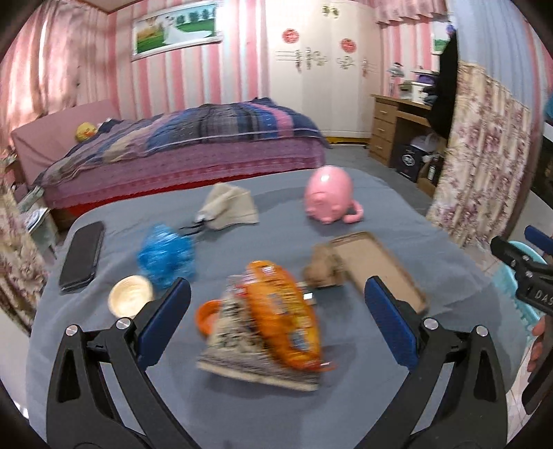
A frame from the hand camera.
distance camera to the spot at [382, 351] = 15.9 cm
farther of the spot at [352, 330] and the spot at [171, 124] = the spot at [171, 124]
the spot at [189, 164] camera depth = 107.8 cm
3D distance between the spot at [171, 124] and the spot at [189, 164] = 36.9 cm
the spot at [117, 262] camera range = 24.6 cm
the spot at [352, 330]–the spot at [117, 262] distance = 31.9 cm
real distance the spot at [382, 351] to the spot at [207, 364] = 16.0 cm
